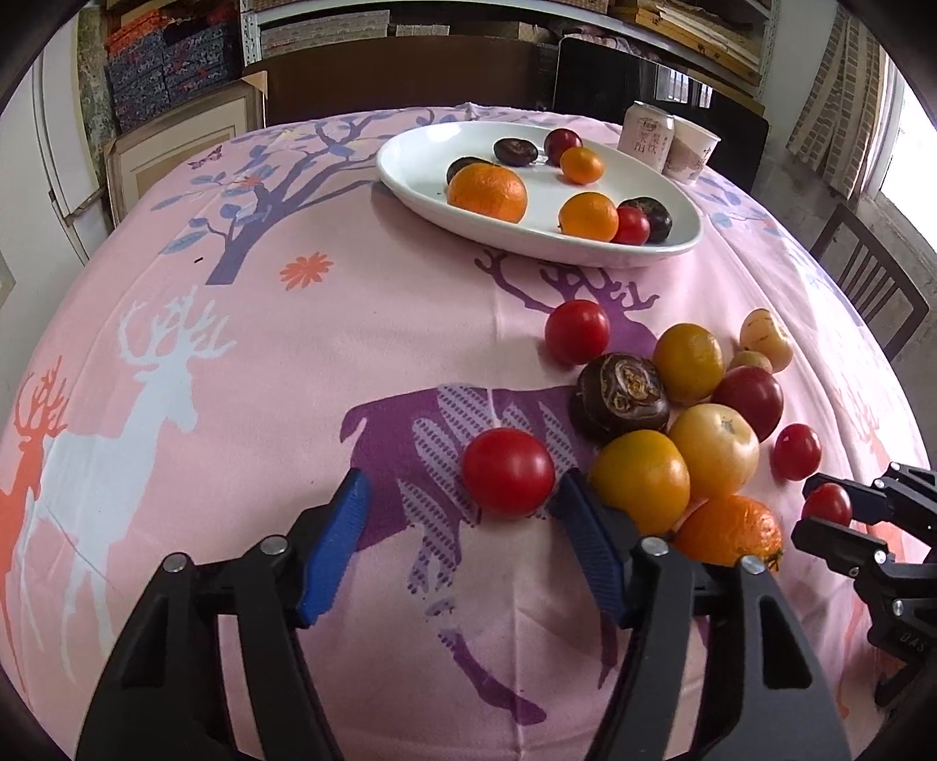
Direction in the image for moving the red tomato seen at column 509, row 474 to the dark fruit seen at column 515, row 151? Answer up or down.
Up
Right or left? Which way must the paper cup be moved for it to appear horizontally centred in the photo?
Left
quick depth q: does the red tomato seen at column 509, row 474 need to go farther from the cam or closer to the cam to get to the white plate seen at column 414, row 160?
Farther
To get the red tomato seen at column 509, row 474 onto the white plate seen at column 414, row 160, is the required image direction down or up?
Up
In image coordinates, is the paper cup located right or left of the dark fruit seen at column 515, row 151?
Right
